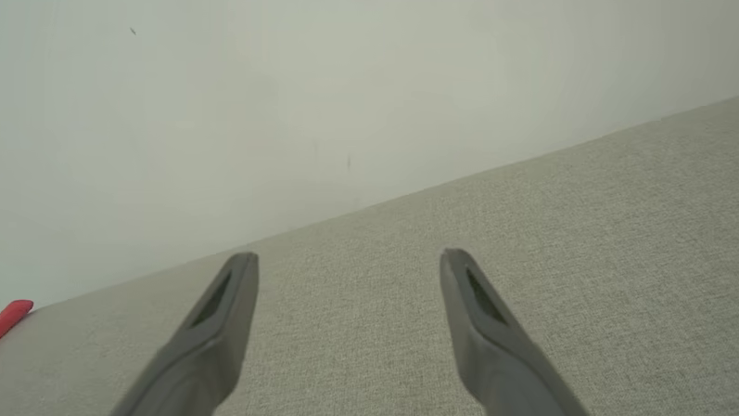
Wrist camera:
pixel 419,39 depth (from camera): 55 cm
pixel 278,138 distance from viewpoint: 62 cm
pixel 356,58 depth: 57 cm
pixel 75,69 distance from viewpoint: 60 cm
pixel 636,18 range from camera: 52 cm
